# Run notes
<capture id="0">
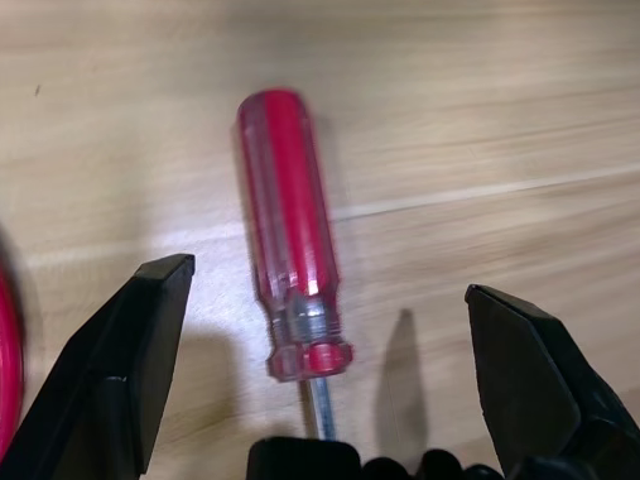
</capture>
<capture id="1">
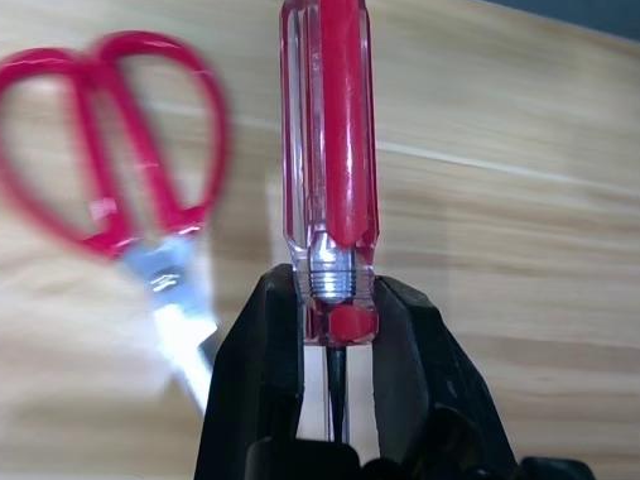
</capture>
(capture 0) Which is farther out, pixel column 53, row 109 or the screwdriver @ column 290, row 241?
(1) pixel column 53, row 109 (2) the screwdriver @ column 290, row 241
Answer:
(1) pixel column 53, row 109
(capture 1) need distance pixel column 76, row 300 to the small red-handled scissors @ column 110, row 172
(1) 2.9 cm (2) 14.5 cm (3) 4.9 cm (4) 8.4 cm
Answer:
(3) 4.9 cm
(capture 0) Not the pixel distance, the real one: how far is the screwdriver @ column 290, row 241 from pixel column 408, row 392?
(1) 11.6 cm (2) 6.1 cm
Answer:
(2) 6.1 cm
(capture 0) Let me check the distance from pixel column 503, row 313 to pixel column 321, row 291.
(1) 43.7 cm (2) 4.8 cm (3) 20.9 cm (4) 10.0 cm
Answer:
(2) 4.8 cm
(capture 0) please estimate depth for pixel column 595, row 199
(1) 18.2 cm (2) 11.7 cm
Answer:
(1) 18.2 cm
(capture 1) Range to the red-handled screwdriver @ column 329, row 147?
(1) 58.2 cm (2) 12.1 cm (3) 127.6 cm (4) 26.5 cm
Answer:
(2) 12.1 cm
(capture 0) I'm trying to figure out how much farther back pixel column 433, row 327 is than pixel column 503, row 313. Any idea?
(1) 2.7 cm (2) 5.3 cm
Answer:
(2) 5.3 cm
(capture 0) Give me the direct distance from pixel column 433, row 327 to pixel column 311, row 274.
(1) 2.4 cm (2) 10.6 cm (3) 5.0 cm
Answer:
(3) 5.0 cm
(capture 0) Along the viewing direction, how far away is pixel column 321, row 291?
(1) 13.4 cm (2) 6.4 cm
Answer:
(1) 13.4 cm
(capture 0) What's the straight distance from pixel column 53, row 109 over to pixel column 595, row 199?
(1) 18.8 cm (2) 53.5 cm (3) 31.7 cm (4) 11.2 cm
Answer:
(1) 18.8 cm
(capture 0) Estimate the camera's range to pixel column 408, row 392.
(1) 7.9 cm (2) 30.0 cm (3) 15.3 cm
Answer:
(3) 15.3 cm
